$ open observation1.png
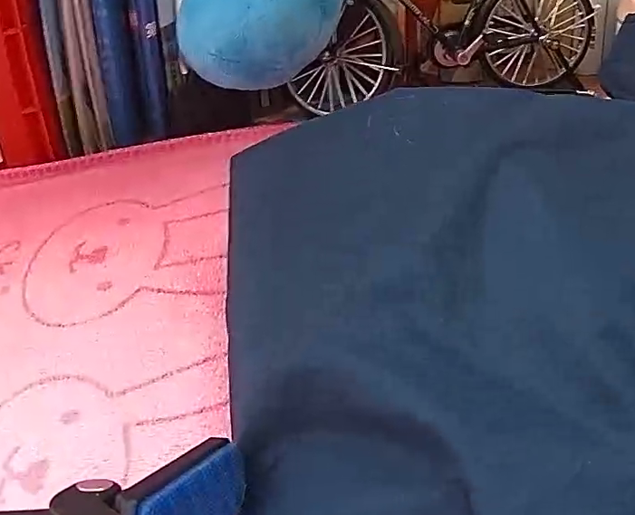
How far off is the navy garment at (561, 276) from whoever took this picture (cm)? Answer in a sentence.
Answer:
It's about 14.8 cm away.
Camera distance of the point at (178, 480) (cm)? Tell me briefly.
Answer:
11.2 cm or so.
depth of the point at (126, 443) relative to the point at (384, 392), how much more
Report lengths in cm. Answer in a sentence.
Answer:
The point at (126, 443) sits 3.9 cm further back.
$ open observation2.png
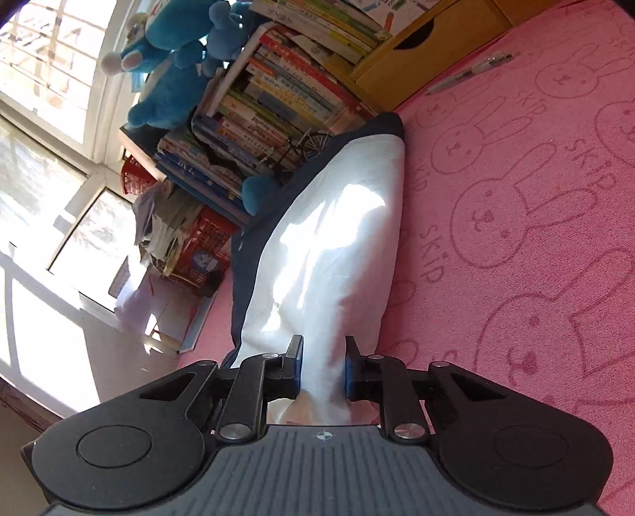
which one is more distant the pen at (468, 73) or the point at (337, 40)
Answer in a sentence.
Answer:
The point at (337, 40) is further.
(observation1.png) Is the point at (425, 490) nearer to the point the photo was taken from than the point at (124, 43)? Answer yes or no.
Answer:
Yes
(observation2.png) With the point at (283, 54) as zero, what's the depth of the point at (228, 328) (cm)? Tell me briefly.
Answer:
by 15.6 cm
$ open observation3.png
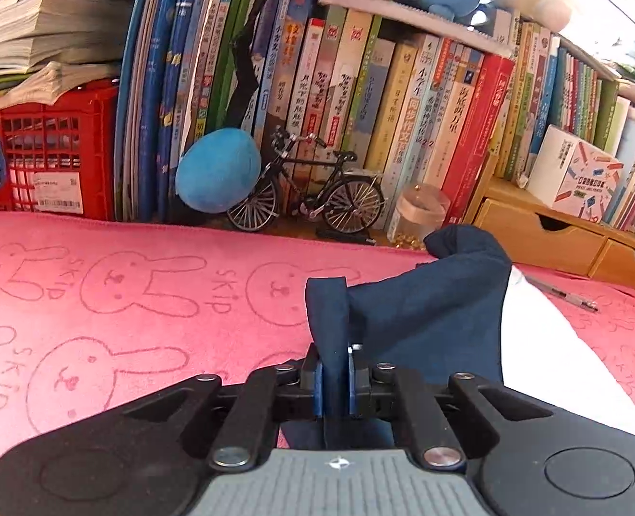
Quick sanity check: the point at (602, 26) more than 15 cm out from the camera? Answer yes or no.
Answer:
Yes
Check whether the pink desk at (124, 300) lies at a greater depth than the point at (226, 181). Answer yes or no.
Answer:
No
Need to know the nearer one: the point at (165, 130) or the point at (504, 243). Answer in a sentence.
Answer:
The point at (165, 130) sits closer.
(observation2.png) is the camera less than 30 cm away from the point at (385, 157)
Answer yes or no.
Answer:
Yes
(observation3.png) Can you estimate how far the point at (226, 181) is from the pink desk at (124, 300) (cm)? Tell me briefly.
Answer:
About 12.3 cm apart.
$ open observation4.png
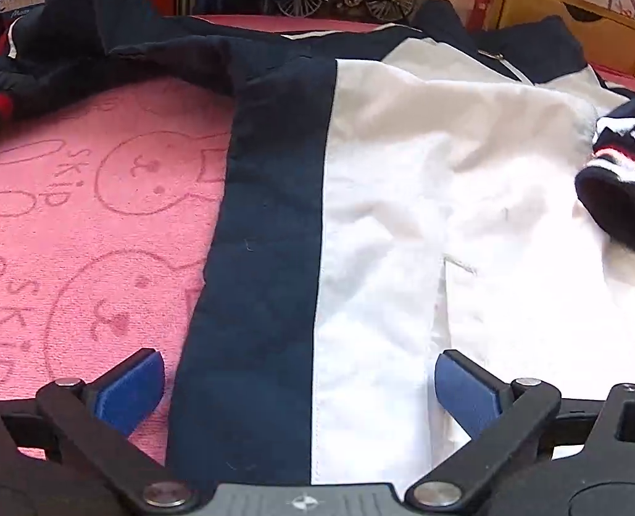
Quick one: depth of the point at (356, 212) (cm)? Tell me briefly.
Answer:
Around 20.3 cm.
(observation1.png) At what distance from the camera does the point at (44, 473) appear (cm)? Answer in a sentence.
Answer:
The camera is 16.6 cm from the point at (44, 473).
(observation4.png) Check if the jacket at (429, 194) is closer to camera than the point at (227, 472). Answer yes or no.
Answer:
No
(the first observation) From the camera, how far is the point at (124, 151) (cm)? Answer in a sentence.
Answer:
That's 30.1 cm.
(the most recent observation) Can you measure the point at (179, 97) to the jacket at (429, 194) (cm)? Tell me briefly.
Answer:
Roughly 18.3 cm.
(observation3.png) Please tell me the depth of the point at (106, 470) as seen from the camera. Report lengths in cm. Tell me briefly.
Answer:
About 5.0 cm from the camera.
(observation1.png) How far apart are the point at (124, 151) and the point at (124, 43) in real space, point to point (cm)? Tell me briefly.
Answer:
About 5.0 cm.
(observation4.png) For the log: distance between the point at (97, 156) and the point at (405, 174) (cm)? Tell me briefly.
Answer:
approx 17.0 cm
